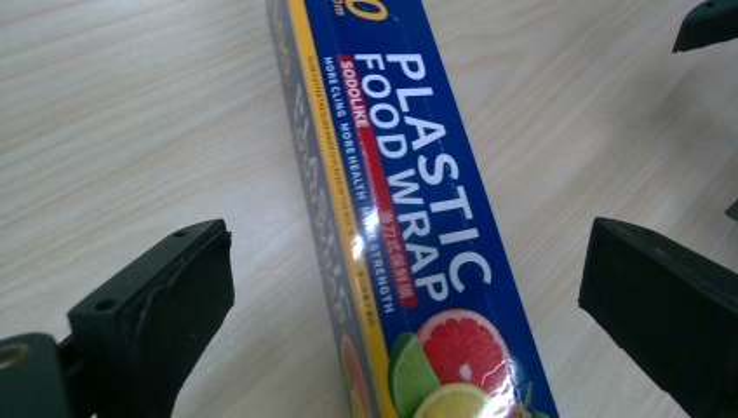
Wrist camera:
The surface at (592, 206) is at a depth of 203 mm.
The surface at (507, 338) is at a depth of 110 mm.
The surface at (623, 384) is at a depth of 176 mm.
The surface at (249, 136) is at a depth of 167 mm.
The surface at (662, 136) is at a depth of 231 mm.
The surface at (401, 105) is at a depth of 125 mm.
